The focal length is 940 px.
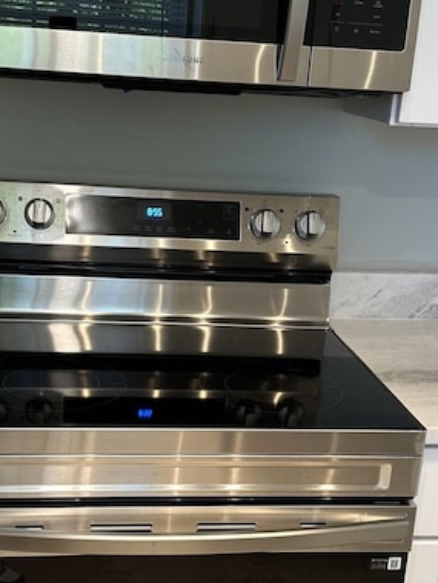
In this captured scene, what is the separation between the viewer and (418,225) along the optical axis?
2.07m

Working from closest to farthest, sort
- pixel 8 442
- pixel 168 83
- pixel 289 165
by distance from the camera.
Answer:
1. pixel 8 442
2. pixel 168 83
3. pixel 289 165

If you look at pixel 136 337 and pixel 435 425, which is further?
pixel 136 337

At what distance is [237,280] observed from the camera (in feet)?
6.24

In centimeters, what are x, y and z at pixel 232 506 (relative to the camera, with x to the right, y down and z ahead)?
(2, 33, 144)

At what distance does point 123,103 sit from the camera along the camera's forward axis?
1895mm

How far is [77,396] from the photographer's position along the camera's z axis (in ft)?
5.02

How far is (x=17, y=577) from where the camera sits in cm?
139

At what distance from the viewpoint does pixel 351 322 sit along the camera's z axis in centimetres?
203

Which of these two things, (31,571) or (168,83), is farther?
(168,83)

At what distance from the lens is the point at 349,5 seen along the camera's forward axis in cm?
157

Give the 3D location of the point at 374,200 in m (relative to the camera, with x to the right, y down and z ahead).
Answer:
(0.33, -0.19, 2.04)

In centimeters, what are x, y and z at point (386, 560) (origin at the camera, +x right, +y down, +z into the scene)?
(27, 44, 152)

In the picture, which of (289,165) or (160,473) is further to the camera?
(289,165)

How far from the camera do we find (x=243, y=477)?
1434 millimetres

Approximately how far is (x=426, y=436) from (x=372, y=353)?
0.36 meters

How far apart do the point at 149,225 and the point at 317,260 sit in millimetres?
353

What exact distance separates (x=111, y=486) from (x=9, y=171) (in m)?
0.78

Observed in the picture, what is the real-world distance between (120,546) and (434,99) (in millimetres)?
944

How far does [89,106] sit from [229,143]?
0.96 feet

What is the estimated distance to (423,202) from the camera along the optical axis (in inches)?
81.0

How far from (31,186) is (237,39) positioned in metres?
0.51

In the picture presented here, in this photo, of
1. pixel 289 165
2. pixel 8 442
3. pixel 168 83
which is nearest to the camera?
pixel 8 442
